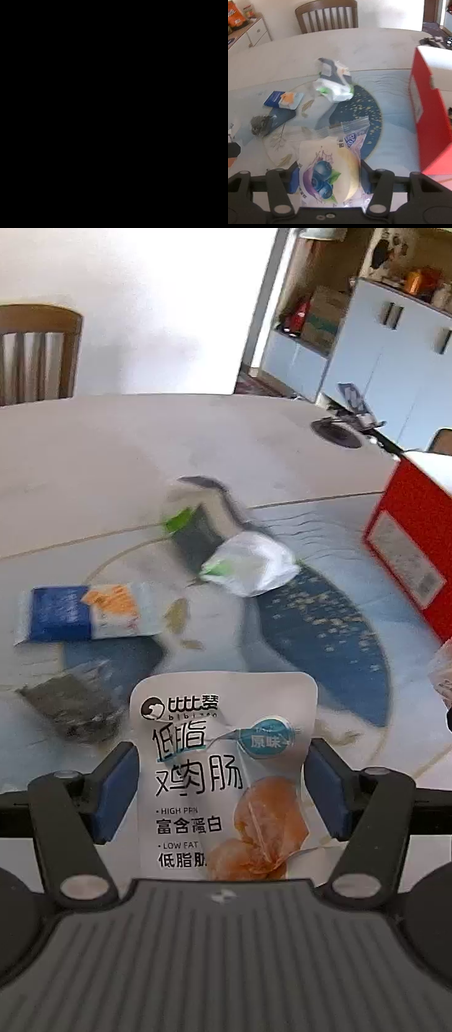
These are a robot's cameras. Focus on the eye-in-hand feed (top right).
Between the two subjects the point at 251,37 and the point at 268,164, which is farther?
the point at 251,37

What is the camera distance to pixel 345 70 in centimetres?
37.7

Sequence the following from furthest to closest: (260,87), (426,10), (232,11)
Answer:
(426,10), (232,11), (260,87)

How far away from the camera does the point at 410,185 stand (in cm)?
7.3

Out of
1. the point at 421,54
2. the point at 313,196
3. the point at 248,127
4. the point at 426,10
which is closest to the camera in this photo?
the point at 313,196

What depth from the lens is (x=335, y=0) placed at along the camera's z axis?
3.164 ft

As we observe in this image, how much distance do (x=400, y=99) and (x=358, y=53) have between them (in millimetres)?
213

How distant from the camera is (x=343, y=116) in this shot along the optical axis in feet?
1.043

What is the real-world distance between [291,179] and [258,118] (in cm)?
25.9

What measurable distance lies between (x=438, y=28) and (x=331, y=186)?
10.732ft

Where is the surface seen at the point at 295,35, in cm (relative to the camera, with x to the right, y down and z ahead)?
(-36.8, -65.6, 121.7)

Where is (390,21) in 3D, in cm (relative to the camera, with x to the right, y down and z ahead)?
(41.5, -74.4, 111.8)

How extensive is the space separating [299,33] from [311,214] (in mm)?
1386

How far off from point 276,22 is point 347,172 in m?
1.370

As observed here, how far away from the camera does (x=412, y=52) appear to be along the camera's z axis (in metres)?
0.449

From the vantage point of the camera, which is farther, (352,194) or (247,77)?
(247,77)

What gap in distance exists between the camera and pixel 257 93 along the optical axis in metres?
0.405

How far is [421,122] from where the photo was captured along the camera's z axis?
254mm

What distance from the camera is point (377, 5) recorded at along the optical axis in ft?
3.347

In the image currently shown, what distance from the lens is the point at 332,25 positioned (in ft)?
3.753

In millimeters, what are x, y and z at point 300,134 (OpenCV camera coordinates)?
(-77, 42, 304)

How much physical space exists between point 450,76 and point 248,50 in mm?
775

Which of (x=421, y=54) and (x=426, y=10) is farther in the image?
(x=426, y=10)
